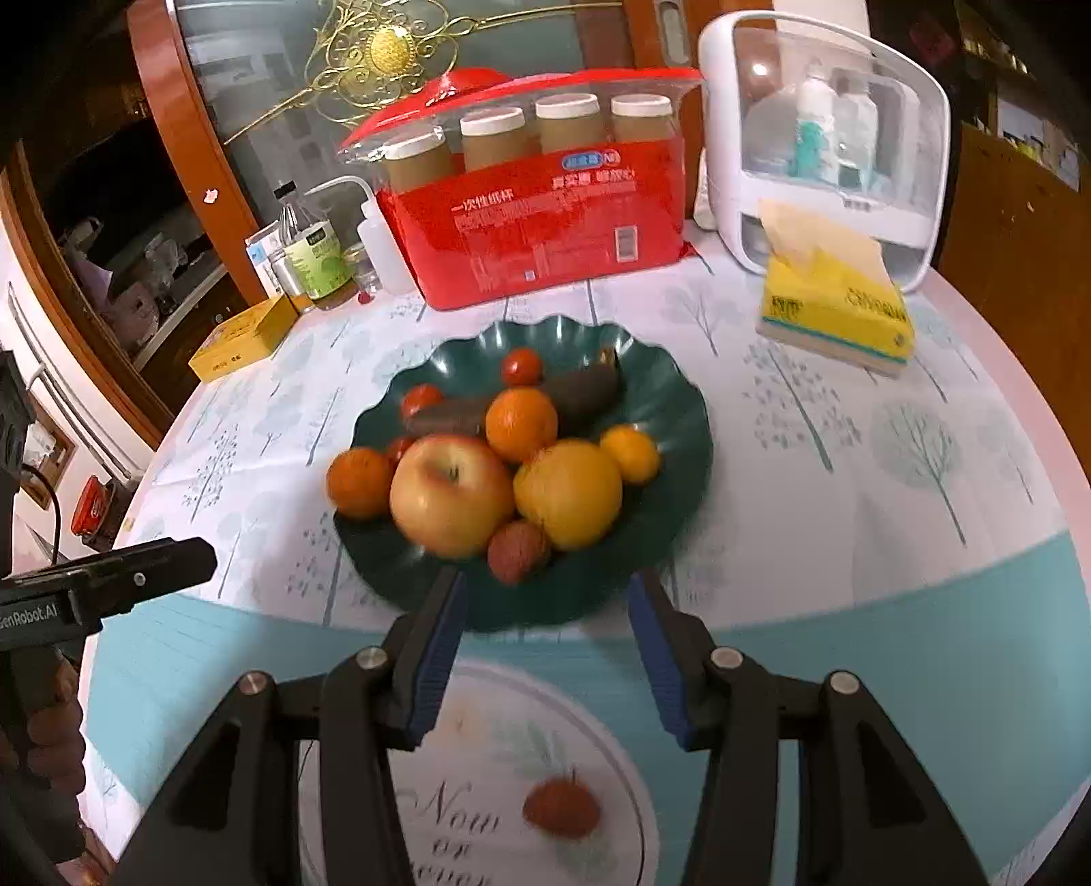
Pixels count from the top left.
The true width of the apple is 6.1 cm.
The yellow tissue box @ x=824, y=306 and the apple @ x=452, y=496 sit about 29.4 cm from each other.
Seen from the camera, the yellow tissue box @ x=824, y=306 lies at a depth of 24.7 cm.
